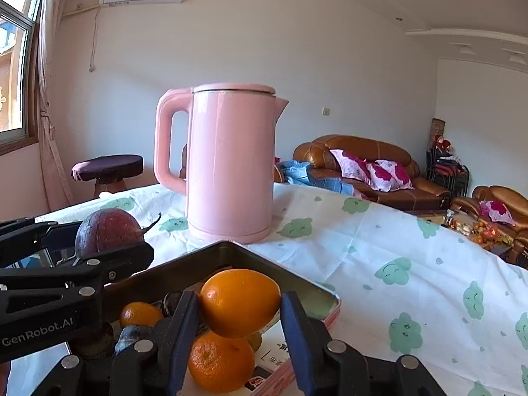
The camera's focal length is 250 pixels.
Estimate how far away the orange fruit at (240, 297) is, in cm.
12.1
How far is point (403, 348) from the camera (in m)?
0.191
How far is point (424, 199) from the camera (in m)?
2.277
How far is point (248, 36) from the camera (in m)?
1.988
